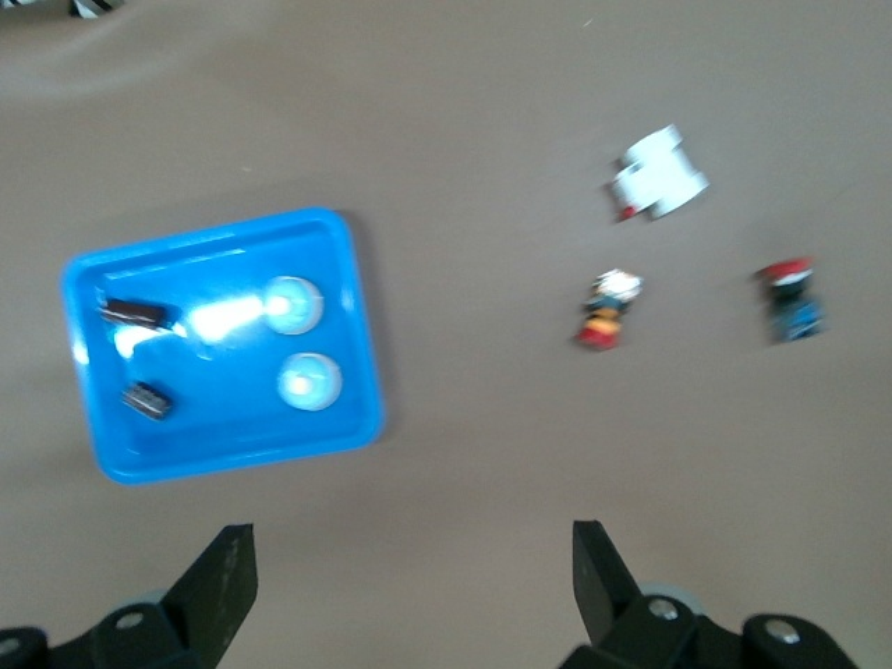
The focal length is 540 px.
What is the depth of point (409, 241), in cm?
59.7
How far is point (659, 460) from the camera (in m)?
0.59
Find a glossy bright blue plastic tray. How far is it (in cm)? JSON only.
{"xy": [218, 356], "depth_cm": 61.8}
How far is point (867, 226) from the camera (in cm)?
56.3
